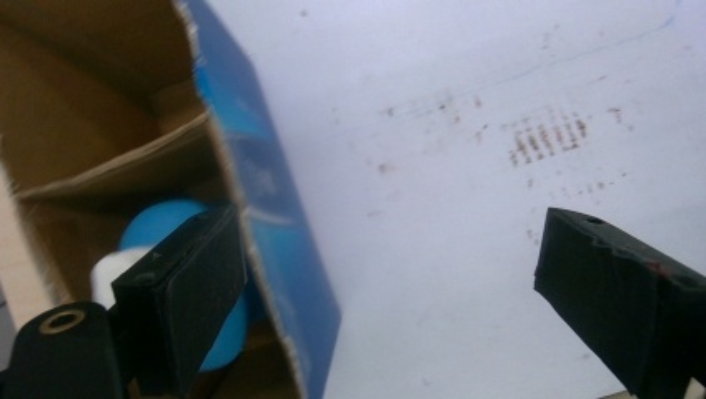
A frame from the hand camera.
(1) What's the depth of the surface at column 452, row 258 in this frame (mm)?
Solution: 328
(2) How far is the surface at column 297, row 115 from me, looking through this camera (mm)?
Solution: 327
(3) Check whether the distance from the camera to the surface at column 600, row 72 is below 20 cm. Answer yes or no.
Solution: no
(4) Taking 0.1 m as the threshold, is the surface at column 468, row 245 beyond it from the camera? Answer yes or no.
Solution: yes
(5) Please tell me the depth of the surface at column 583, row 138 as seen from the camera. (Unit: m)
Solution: 0.323
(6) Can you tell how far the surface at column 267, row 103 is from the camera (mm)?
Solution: 327
